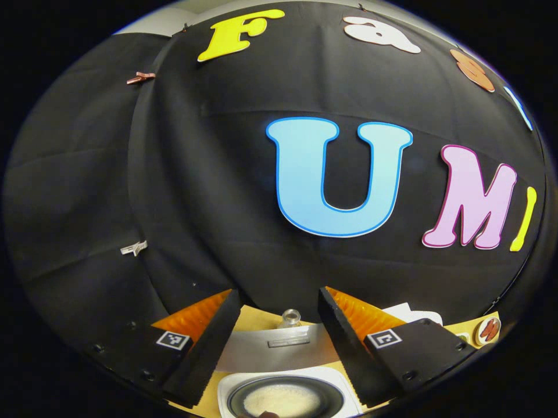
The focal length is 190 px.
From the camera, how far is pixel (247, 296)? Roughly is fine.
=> approx. 0.54 m
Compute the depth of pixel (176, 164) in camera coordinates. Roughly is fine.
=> approx. 0.47 m
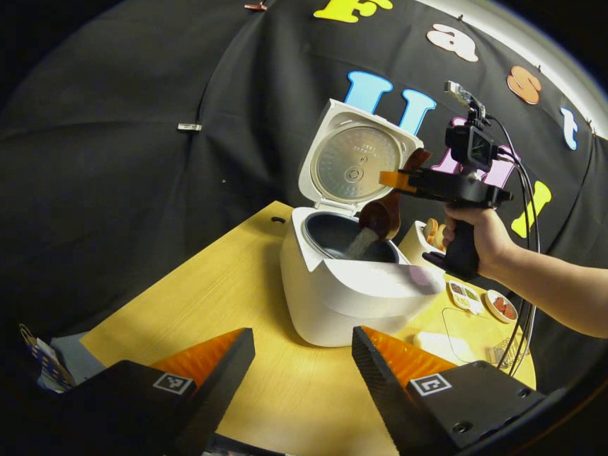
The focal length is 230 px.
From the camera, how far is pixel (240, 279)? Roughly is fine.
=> approx. 0.45 m
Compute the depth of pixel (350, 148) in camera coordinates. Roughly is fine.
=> approx. 0.43 m
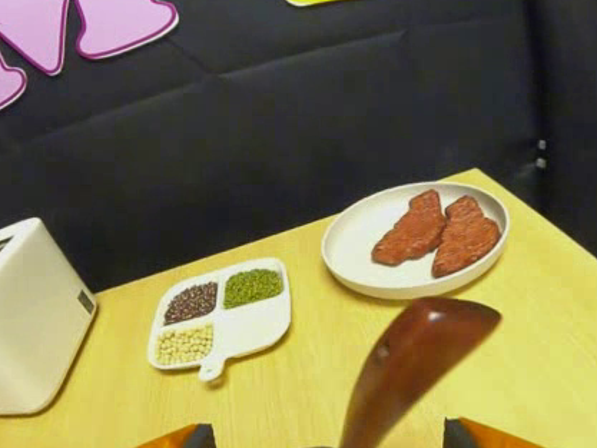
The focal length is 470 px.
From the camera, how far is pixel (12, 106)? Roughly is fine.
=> approx. 0.57 m
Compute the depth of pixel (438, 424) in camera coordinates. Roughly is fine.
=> approx. 0.28 m
